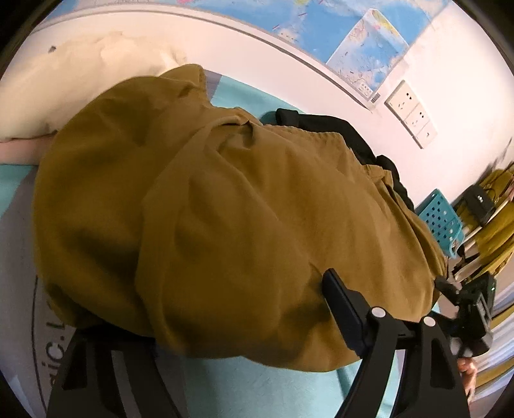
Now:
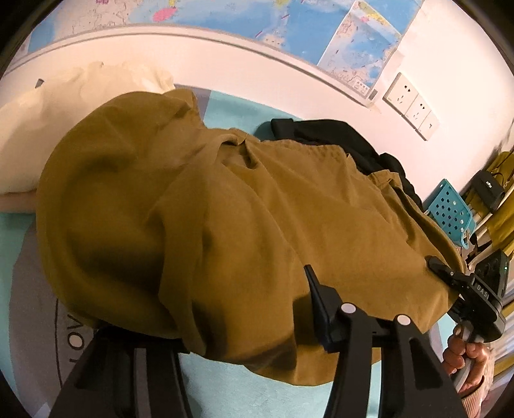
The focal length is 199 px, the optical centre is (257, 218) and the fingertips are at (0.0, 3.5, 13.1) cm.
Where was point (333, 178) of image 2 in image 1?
[334, 165]
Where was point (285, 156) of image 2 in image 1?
[287, 139]
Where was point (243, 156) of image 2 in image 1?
[245, 135]
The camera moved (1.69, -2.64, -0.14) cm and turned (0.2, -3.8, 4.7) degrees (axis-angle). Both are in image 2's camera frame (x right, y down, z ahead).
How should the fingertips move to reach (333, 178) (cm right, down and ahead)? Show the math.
In image 1: (334, 165)
Lens distortion: too large to triangulate
Depth by eye ≈ 22.1 cm
Right of the camera ≈ 9.1 cm
Down from the camera ≈ -4.7 cm
From the fingertips = (right, down, depth) − fingertips = (9.1, -4.7, 22.1) − (0.0, 3.5, 13.1) = (9.1, -8.2, 9.0) cm
Is that point where the fingertips would close? no
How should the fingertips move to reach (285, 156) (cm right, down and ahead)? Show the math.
In image 1: (287, 139)
Lens distortion: too large to triangulate
Depth by eye ≈ 21.5 cm
Right of the camera ≈ 3.2 cm
Down from the camera ≈ -7.0 cm
From the fingertips = (right, down, depth) − fingertips = (3.2, -7.0, 21.5) − (0.0, 3.5, 13.1) = (3.2, -10.5, 8.4) cm
Is that point where the fingertips would close? no
